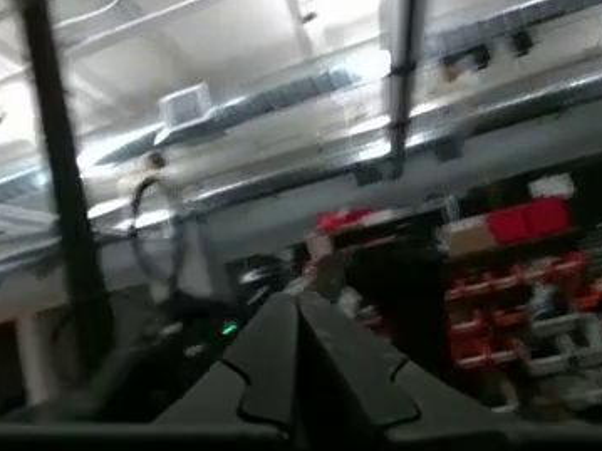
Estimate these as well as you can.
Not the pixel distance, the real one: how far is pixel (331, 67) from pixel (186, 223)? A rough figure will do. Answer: approximately 7 ft
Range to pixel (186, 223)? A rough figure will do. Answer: approximately 17 ft
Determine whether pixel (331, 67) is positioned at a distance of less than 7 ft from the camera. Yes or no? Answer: no
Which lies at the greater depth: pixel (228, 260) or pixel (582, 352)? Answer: pixel (228, 260)
